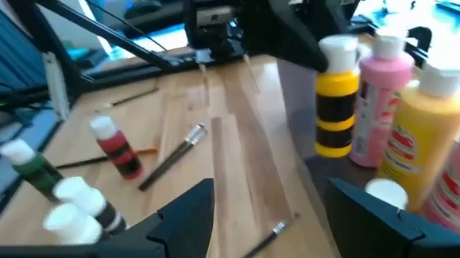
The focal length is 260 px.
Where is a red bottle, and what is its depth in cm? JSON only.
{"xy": [112, 141], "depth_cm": 33.5}
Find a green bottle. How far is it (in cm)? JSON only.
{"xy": [32, 167], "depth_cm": 32.4}
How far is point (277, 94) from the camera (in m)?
0.49
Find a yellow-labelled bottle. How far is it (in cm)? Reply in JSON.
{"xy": [336, 83], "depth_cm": 19.0}
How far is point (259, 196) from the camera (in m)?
0.32
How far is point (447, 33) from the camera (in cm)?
230.3
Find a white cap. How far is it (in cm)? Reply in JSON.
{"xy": [338, 46], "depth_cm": 17.6}
